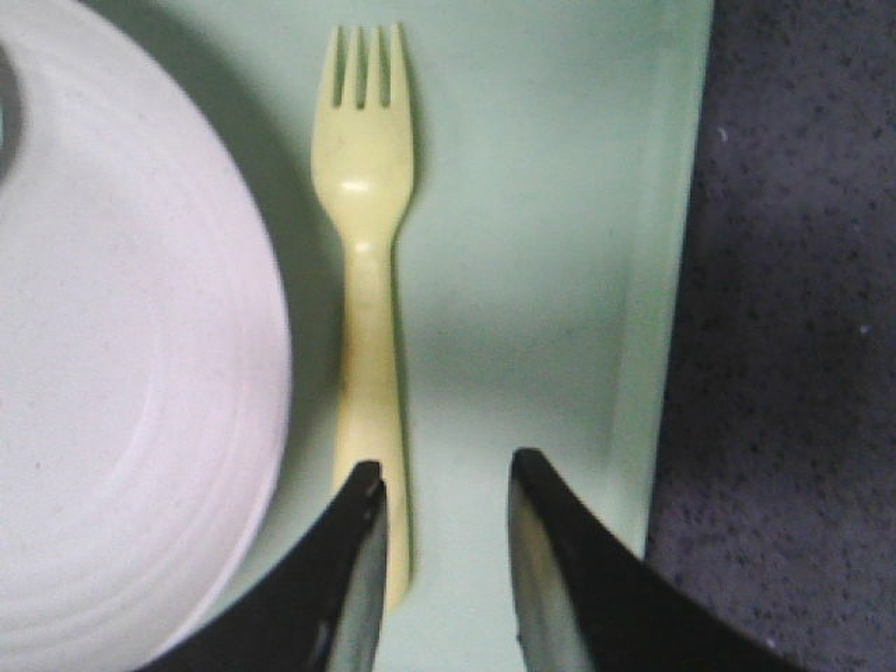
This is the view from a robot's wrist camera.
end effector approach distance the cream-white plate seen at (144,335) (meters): 0.072
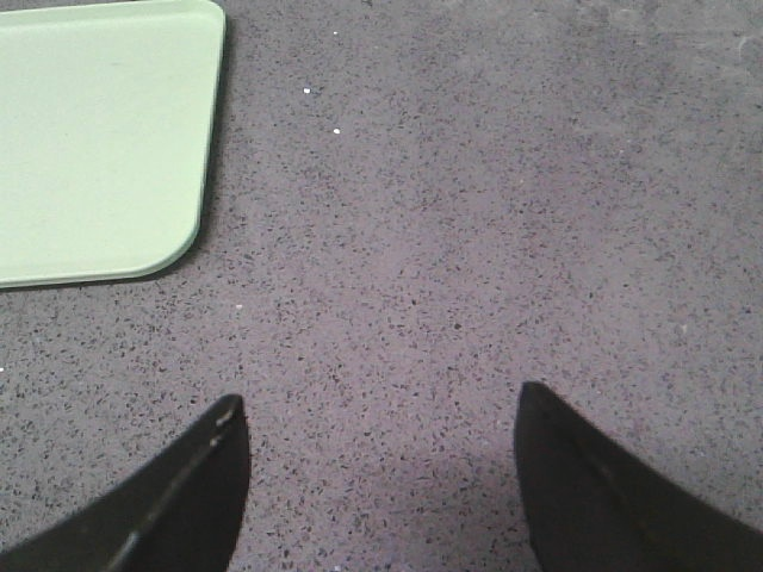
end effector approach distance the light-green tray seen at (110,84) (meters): 0.351
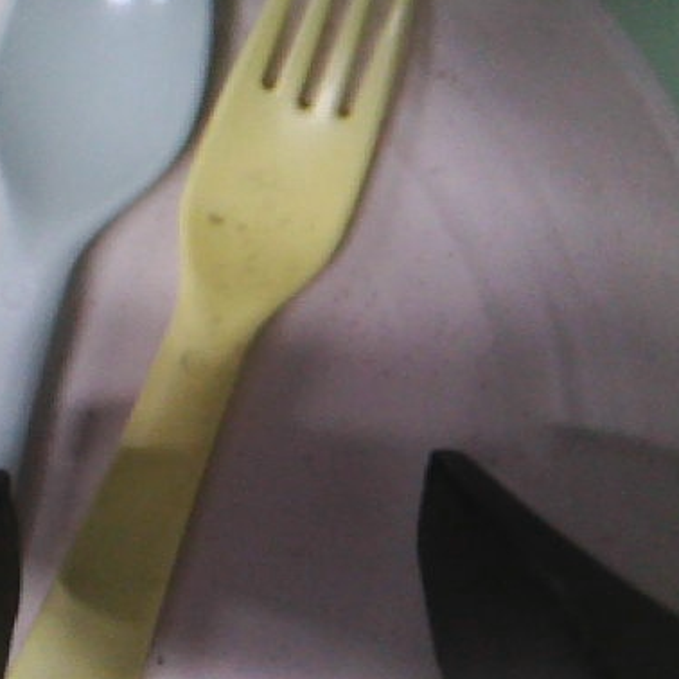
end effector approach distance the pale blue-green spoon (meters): 0.037
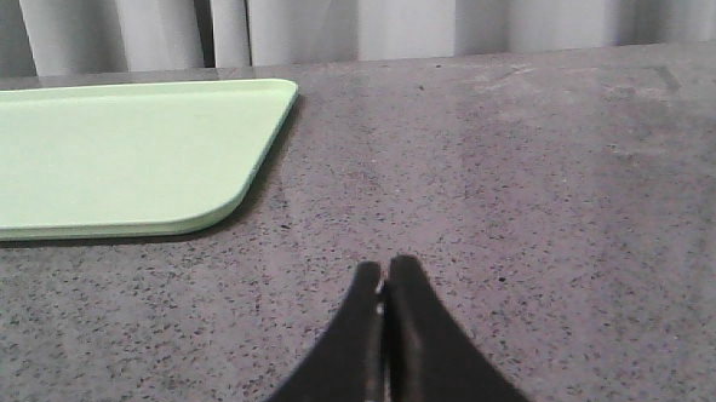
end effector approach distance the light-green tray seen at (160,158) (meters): 0.299
